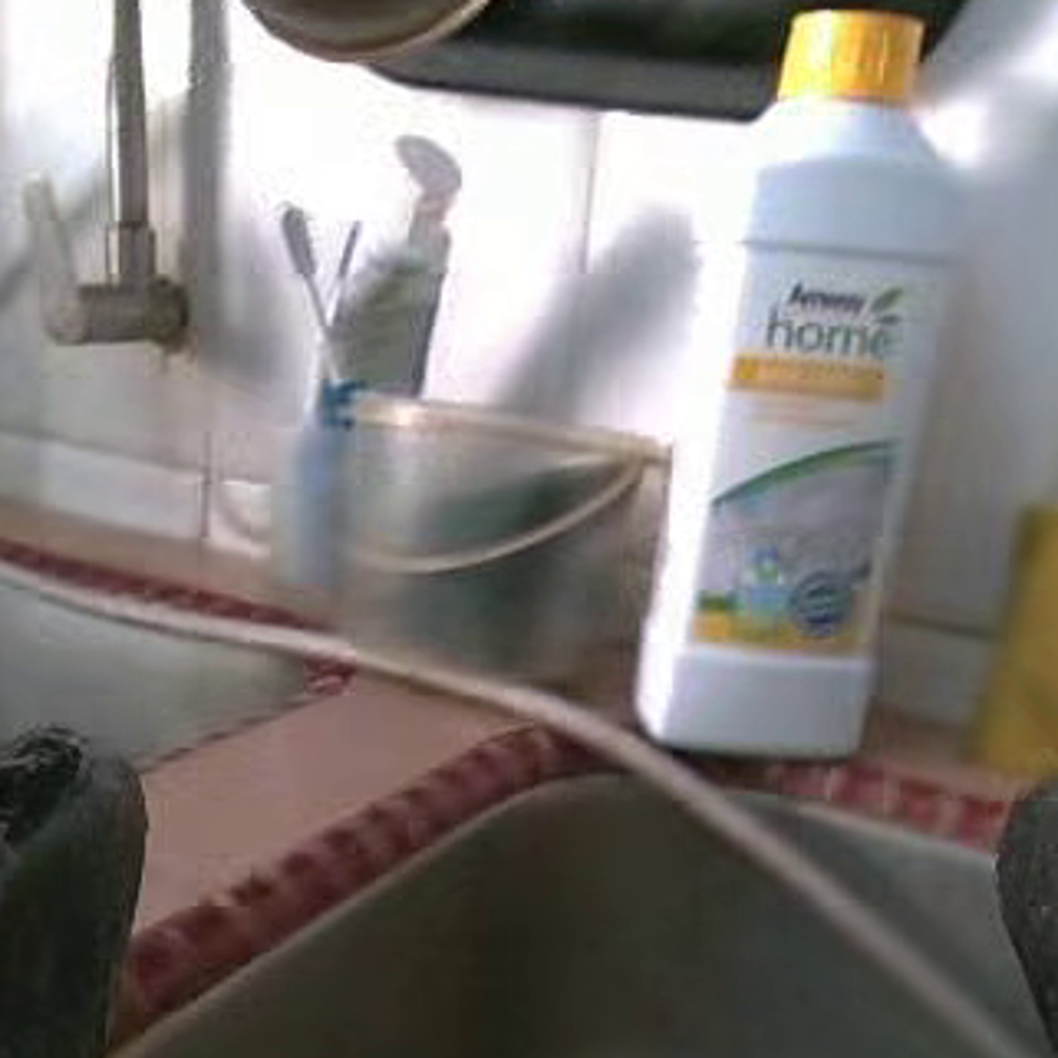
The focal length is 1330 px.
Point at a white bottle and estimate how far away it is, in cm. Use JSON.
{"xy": [805, 383], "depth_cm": 40.3}
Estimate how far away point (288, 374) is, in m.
0.616
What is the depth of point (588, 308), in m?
0.532
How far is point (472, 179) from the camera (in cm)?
54.3
